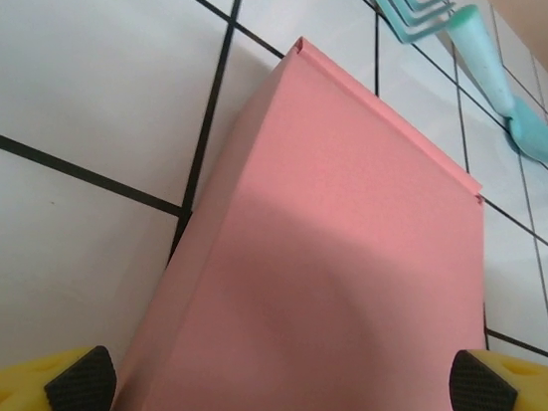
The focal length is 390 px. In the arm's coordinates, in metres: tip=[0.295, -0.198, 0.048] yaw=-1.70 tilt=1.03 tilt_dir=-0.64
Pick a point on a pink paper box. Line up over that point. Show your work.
Pink paper box: pixel (314, 308)
Where the gripper would land: (256, 368)
Offset right in the picture ≈ 0.019 m
Offset up in the picture ≈ 0.017 m
Picture right, in the arm's axes = (cos(yaw), sin(yaw)) = (cos(-1.70), sin(-1.70)) = (-0.129, -0.992)
Picture up, in the arm's axes = (-sin(yaw), cos(yaw)) = (0.992, -0.129)
Move = offset right × picture right + offset up × picture up = 0.019 × (-0.129, -0.992) + 0.017 × (0.992, -0.129) = (0.014, -0.021) m
Target = tip + move = (0.295, -0.198) + (0.014, -0.021) = (0.309, -0.219) m
Distance to move = √(0.014² + (-0.021)²) = 0.025 m
Already lined up (within 0.02 m)? 0.025 ≥ 0.02, so no
